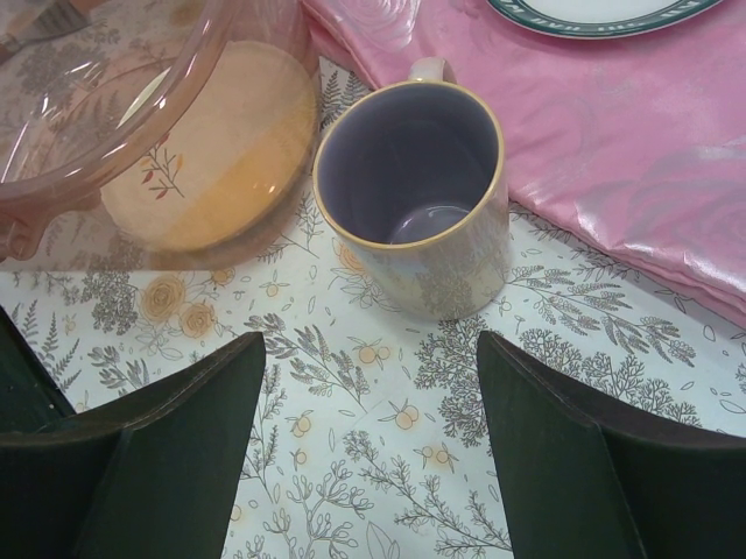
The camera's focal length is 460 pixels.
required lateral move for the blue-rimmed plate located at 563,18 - Right
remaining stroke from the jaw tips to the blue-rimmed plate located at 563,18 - 11 inches
